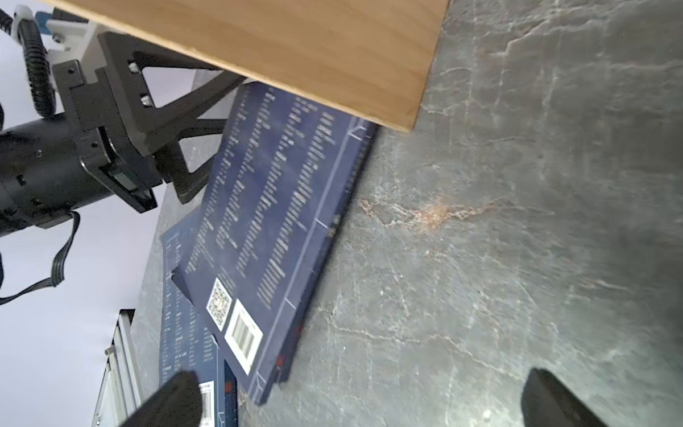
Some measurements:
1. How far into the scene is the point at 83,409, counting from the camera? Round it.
63 centimeters
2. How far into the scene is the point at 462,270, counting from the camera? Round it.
16 centimeters
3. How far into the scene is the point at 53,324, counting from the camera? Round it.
55 centimeters
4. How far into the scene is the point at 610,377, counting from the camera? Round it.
12 centimeters
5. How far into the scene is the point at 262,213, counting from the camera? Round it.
26 centimeters
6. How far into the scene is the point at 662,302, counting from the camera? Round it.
11 centimeters
